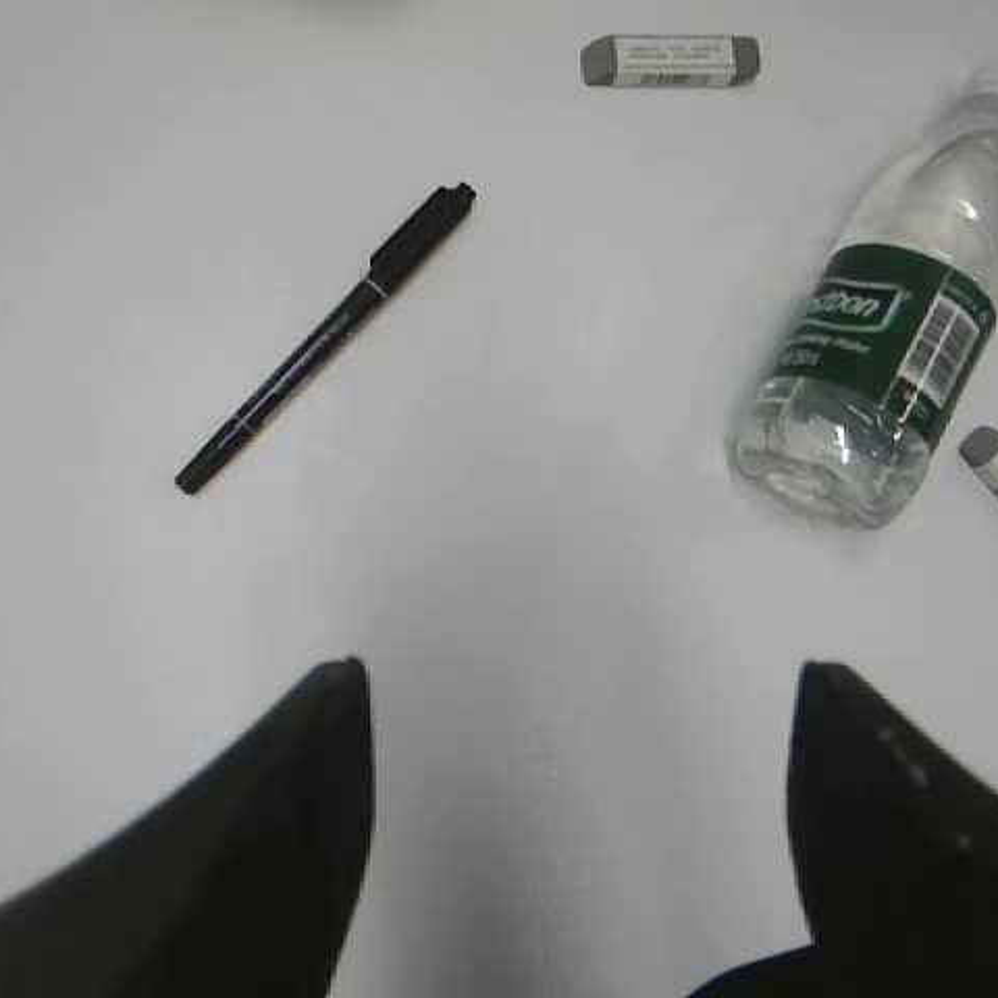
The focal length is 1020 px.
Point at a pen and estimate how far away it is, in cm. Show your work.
Pixel: (327, 335)
Endpoints: (176, 486), (468, 187)
Apparent size = sqrt((468 - 176)^2 + (486 - 187)^2) = 418 px
Actual size: about 13.9 cm
Depth = focal length * actual size / apparent size = 1020 * 13.9 / 418 = 33.9 cm
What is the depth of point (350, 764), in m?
0.108
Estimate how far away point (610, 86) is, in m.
0.376
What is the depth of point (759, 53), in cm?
38.9
